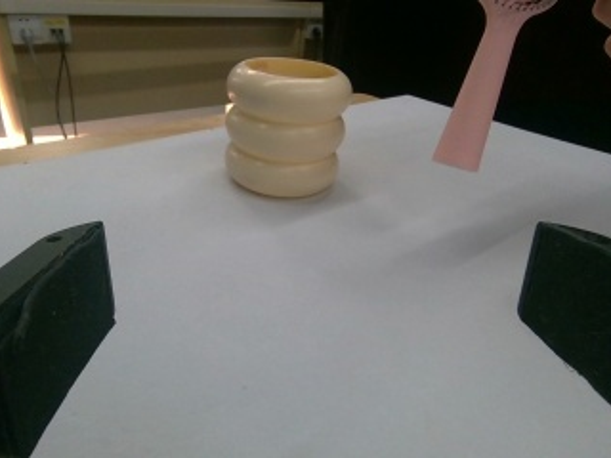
the cup measured width - 99 millimetres.
